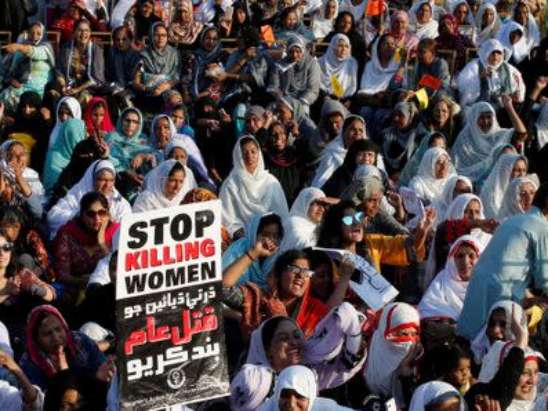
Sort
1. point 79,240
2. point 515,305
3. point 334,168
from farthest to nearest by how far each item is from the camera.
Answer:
point 334,168
point 79,240
point 515,305

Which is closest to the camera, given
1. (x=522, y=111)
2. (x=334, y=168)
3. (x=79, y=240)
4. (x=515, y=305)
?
(x=515, y=305)

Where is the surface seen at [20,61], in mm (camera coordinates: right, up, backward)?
(-2292, 1301, -11750)

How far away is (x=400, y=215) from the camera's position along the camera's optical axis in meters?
8.69

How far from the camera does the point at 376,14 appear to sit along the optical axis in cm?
1311

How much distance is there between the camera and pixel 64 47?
12321mm

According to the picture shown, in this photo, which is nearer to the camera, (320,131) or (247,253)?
(247,253)

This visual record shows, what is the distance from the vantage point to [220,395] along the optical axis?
4.56 metres

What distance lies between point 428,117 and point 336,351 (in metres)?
4.49

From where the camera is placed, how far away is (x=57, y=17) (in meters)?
14.1

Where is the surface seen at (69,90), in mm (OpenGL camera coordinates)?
(-1761, 993, -11219)

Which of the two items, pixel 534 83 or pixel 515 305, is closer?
pixel 515 305

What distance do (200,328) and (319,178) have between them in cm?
503

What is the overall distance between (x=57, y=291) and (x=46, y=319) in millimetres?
1460

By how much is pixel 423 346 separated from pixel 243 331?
933 mm

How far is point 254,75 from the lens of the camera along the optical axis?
11.4 m

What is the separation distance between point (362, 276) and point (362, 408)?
3.13 ft

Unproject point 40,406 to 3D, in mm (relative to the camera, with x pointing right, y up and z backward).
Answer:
(-1057, -910, -5878)

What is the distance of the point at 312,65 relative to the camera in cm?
1138

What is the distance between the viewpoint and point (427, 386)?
5257mm

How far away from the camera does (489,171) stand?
9995 millimetres

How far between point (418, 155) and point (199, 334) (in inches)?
206

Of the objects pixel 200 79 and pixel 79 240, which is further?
pixel 200 79
